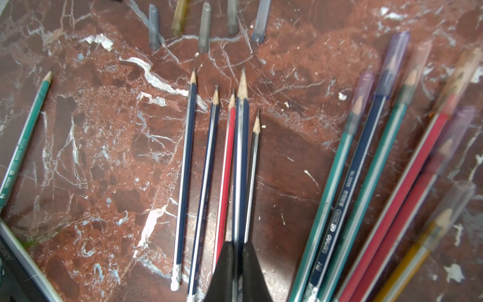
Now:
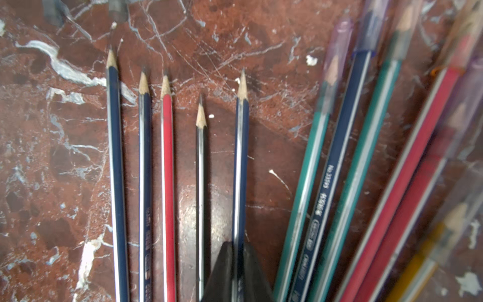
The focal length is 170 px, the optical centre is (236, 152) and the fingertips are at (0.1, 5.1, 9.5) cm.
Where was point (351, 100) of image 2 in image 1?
[370, 127]
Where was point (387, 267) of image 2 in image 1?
[390, 252]
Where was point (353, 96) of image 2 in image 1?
[371, 125]
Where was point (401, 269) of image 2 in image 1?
[401, 256]
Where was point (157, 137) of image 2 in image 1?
[220, 137]
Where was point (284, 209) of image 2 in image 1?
[313, 200]
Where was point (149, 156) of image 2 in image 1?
[213, 150]
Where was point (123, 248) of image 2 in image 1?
[183, 217]
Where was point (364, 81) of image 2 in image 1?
[380, 115]
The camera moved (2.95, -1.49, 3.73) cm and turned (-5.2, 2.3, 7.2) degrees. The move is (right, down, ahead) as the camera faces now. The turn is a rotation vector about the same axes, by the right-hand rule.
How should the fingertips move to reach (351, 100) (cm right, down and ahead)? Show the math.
In image 1: (370, 127)
Lens distortion: small
With the camera's turn undone = (370, 127) rotated by (5.2, -2.3, -7.2) degrees = (357, 96)
Disparity in x = 357 - 351 = 6 px, too small to triangulate
Estimated depth ~ 8.5 cm
Right of the camera ~ 5.8 cm
Down from the camera ~ -2.4 cm
Offset = (right, down, depth) - fingertips = (5.8, -2.4, 8.5) - (0.1, 5.1, 9.5) = (5.7, -7.5, -1.0) cm
Between the fingers? no
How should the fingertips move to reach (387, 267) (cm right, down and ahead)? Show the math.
In image 1: (390, 252)
Lens distortion: small
With the camera's turn undone = (390, 252) rotated by (5.2, -2.3, -7.2) degrees = (381, 212)
Disparity in y = 212 - 267 = -55 px
Pixels from centre = 212 - 152 = 60 px
Depth = (focal length * move down - pixels from centre * move ahead) / disparity = (170 * (-1.49) - 60 * 3.73) / (-55) = (-253.3 - 223.8) / (-55) = -477.1 / (-55) = 8.7 cm
Right of the camera ~ 7.8 cm
Down from the camera ~ 5.5 cm
Offset = (right, down, depth) - fingertips = (7.8, 5.5, 8.7) - (0.1, 5.1, 9.5) = (7.7, 0.4, -0.8) cm
Between the fingers? no
